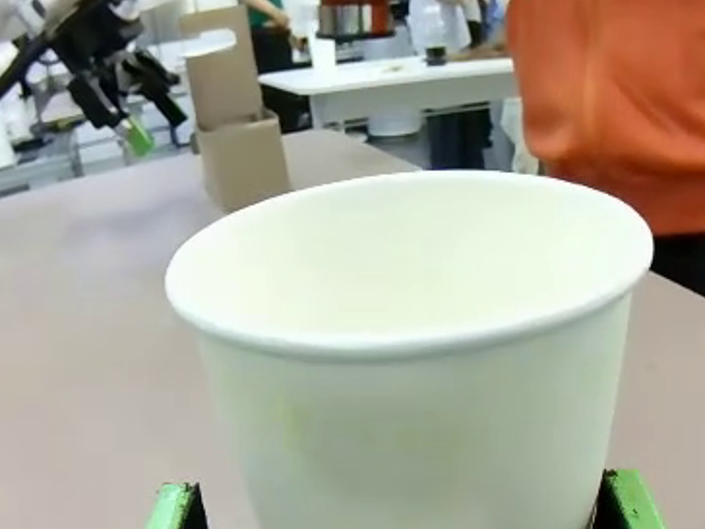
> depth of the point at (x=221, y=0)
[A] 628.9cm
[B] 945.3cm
A
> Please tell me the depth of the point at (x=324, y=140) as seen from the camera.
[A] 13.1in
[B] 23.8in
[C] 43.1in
C
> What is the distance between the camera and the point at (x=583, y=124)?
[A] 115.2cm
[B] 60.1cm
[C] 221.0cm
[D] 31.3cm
B
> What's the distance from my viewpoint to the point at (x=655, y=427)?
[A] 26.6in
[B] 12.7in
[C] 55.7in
B
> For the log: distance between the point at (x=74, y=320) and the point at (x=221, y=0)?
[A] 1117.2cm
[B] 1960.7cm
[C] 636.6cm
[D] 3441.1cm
C
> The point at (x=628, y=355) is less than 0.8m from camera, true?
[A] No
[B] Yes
B
